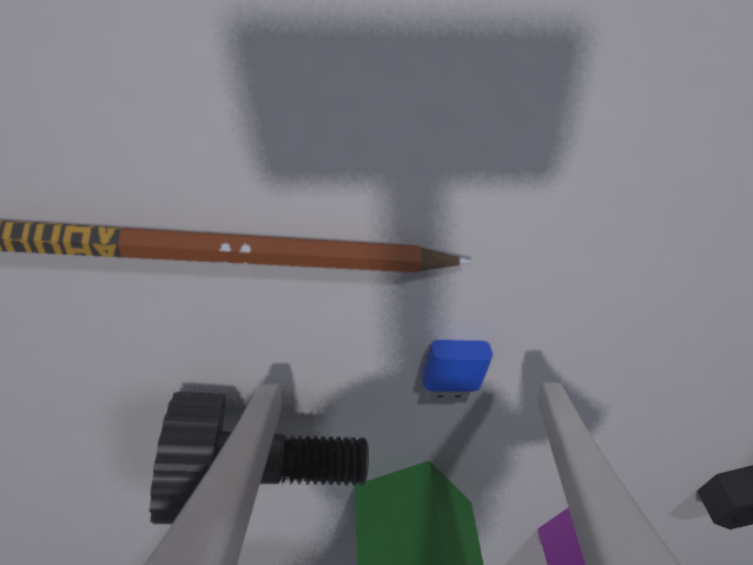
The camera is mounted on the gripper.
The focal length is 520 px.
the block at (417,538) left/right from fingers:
right by 0.3 cm
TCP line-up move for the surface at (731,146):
right by 7.8 cm, then up by 6.9 cm
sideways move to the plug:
right by 1.4 cm
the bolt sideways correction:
left by 6.0 cm
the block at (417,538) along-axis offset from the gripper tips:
0.7 cm
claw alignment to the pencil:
left by 4.7 cm, then up by 5.0 cm
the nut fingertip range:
20.2 cm
